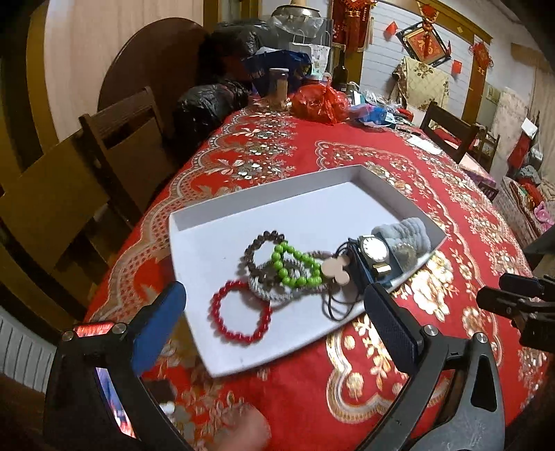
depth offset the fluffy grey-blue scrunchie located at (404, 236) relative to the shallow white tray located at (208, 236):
-4.1 centimeters.
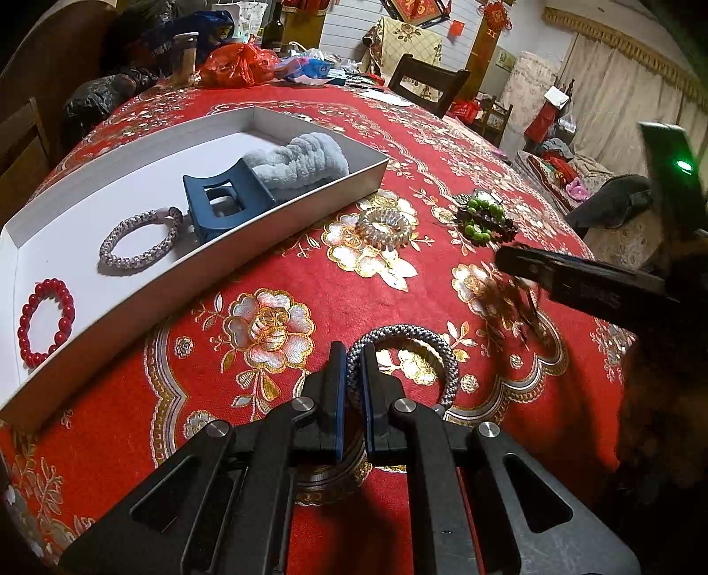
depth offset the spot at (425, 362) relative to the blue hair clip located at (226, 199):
-4.3 centimeters.
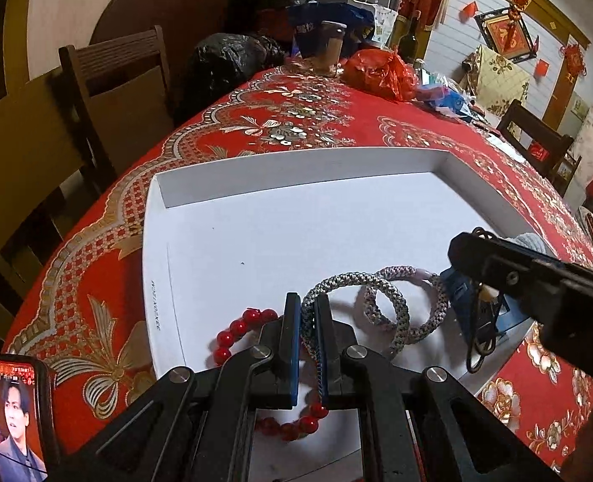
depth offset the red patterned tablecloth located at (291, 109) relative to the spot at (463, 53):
-136.2 centimeters.
